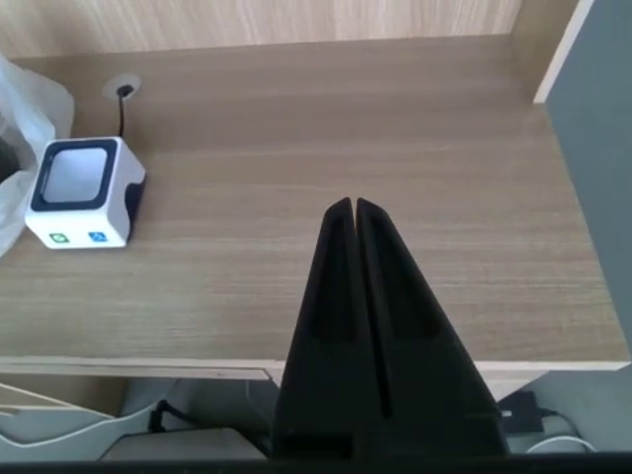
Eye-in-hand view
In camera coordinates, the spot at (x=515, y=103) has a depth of 56.8 centimeters.
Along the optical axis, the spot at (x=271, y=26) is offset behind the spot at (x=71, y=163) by 14.3 centimeters.
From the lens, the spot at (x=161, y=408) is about 103.7 centimeters away.
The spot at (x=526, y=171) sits 51.3 centimeters from the camera.
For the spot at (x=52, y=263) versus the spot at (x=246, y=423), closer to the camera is the spot at (x=52, y=263).
